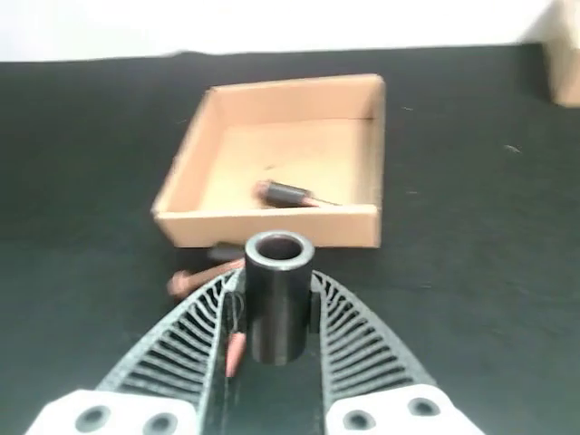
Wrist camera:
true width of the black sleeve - 19 millimetres
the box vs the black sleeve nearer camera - The black sleeve
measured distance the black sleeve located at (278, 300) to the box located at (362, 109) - 296 millimetres
